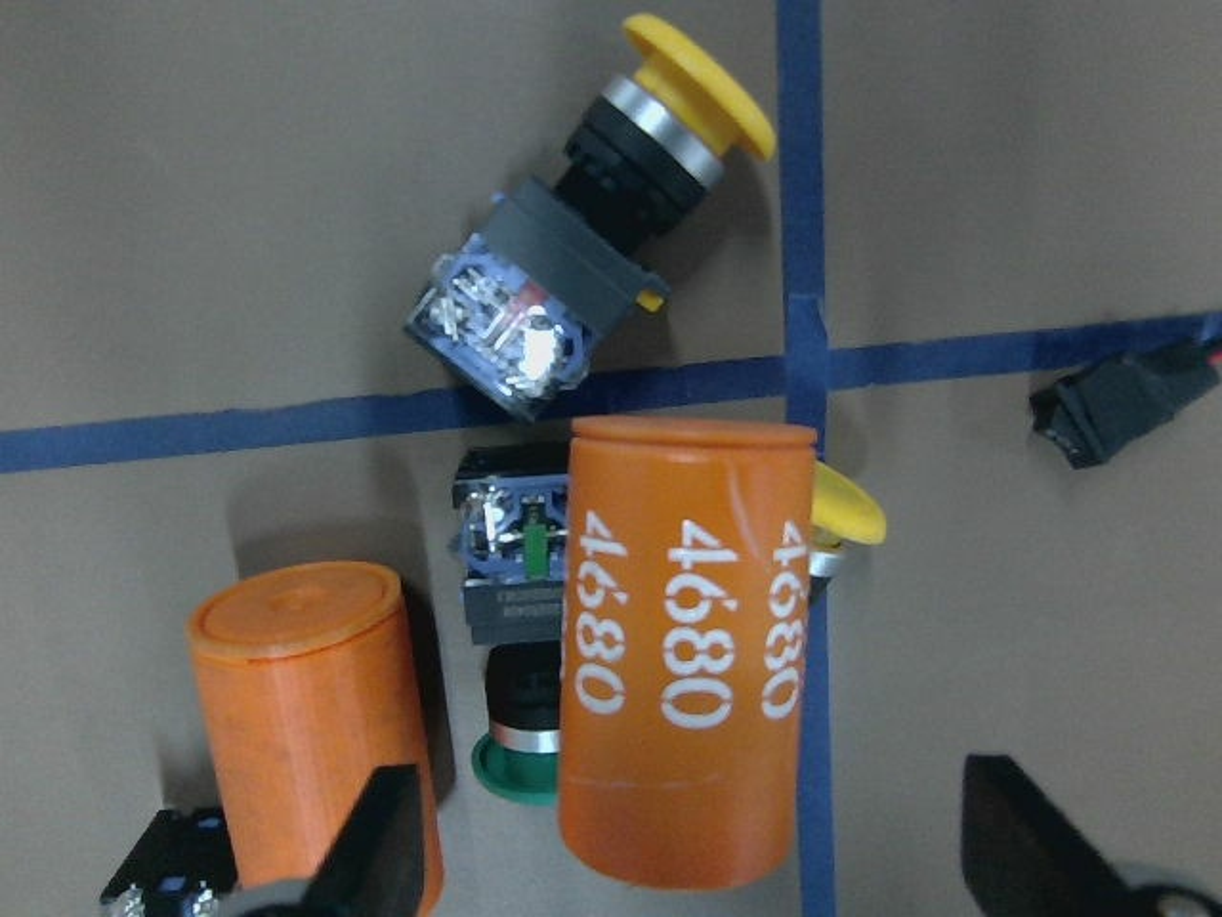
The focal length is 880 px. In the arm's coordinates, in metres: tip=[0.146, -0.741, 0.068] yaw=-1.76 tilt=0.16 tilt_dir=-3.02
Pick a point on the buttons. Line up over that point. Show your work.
Buttons: pixel (547, 298)
Spot straight below the gripper: (684, 778)
Error right in the picture ≈ -0.023 m
Error up in the picture ≈ 0.083 m
Picture right, in the arm's axes = (cos(yaw), sin(yaw)) = (cos(-1.76), sin(-1.76)) = (-0.188, -0.982)
Picture up, in the arm's axes = (-sin(yaw), cos(yaw)) = (0.982, -0.188)
Move = error right × picture right + error up × picture up = -0.023 × (-0.188, -0.982) + 0.083 × (0.982, -0.188) = (0.086, 0.007) m
Target = tip + move = (0.146, -0.741) + (0.086, 0.007) = (0.232, -0.734) m
Length of the move = √(0.086² + 0.007²) = 0.086 m
Lined up to begin with (within 0.02 m)? 0.086 ≥ 0.02, so no
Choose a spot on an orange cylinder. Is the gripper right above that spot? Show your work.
Orange cylinder: pixel (686, 671)
Spot straight below the gripper: (684, 778)
Error right in the picture ≈ -0.001 m
Error up in the picture ≈ 0.028 m
Picture right, in the arm's axes = (cos(yaw), sin(yaw)) = (cos(-1.76), sin(-1.76)) = (-0.188, -0.982)
Picture up, in the arm's axes = (-sin(yaw), cos(yaw)) = (0.982, -0.188)
Move = error right × picture right + error up × picture up = -0.001 × (-0.188, -0.982) + 0.028 × (0.982, -0.188) = (0.028, -0.004) m
Target = tip + move = (0.146, -0.741) + (0.028, -0.004) = (0.174, -0.745) m
Length of the move = √(0.028² + (-0.004)²) = 0.028 m
Lined up (within 0.02 m)? 0.028 ≥ 0.02, so no
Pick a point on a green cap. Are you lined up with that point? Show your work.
Green cap: pixel (510, 770)
Spot straight below the gripper: (684, 778)
Error right in the picture ≈ -0.035 m
Error up in the picture ≈ -0.023 m
Picture right, in the arm's axes = (cos(yaw), sin(yaw)) = (cos(-1.76), sin(-1.76)) = (-0.188, -0.982)
Picture up, in the arm's axes = (-sin(yaw), cos(yaw)) = (0.982, -0.188)
Move = error right × picture right + error up × picture up = -0.035 × (-0.188, -0.982) + (-0.023) × (0.982, -0.188) = (-0.016, 0.039) m
Target = tip + move = (0.146, -0.741) + (-0.016, 0.039) = (0.130, -0.702) m
Length of the move = √((-0.016)² + 0.039²) = 0.042 m
Lined up (within 0.02 m)? 0.042 ≥ 0.02, so no
